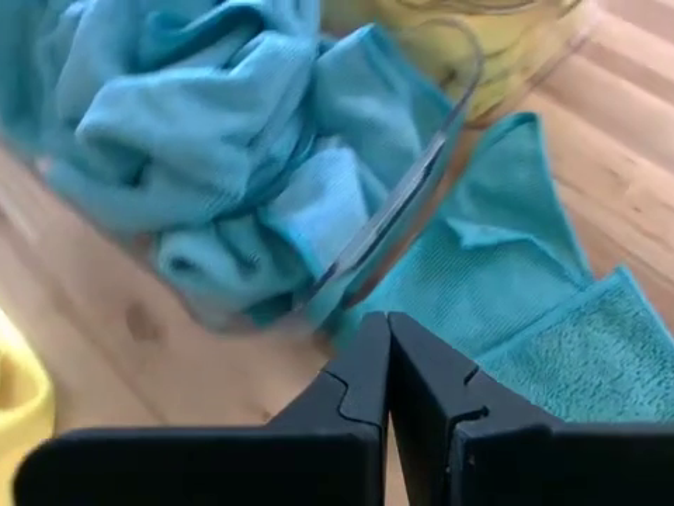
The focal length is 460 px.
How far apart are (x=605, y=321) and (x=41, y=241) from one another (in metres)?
0.36

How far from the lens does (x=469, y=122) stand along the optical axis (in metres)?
0.30

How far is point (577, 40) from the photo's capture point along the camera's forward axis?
1.037ft

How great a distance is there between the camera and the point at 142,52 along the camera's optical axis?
0.735 feet

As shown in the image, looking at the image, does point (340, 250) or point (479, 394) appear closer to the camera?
point (479, 394)

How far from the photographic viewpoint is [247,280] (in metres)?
0.21

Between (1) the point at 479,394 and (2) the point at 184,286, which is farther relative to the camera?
(2) the point at 184,286

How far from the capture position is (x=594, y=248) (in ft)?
0.86

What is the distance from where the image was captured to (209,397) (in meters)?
0.27

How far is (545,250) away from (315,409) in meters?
0.22

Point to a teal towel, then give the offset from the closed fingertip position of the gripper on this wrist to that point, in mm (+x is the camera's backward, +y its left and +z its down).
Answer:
[530,316], offset (-131, -90, 15)

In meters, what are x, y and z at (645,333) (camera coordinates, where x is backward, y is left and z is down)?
(-0.231, -0.159, 0.042)

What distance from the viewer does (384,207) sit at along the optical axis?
0.21 meters

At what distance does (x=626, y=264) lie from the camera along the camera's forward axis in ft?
0.84

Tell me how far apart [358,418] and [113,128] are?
171 millimetres

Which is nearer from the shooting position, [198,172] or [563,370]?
[198,172]

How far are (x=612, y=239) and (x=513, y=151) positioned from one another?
0.08 meters

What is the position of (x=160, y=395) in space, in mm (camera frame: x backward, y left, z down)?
(-270, 104, 84)
